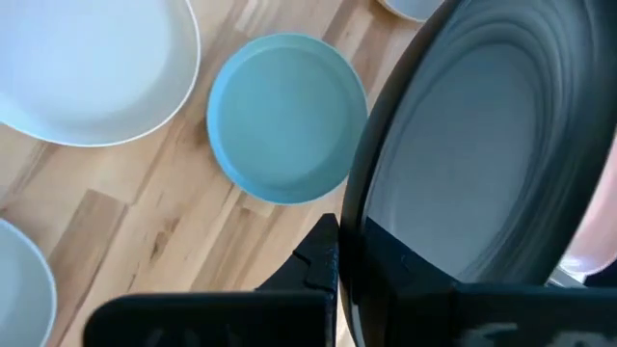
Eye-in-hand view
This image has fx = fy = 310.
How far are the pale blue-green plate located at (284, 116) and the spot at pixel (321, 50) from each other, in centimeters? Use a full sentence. The 3D distance between the pale blue-green plate located at (284, 116) and the spot at pixel (321, 50) comes to 8.5 cm.
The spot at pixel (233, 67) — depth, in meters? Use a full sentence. The spot at pixel (233, 67) appears at a camera distance of 0.322 m.
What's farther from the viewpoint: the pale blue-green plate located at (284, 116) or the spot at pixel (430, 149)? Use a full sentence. Seen from the camera, of the pale blue-green plate located at (284, 116) and the spot at pixel (430, 149) the further one is the pale blue-green plate located at (284, 116).
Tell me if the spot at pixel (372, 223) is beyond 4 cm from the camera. yep
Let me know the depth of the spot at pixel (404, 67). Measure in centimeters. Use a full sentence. The z-distance from the camera to the spot at pixel (404, 67) is 9.0 cm.
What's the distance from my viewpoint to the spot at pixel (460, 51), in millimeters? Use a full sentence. The range from the camera to the spot at pixel (460, 51) is 124 mm.
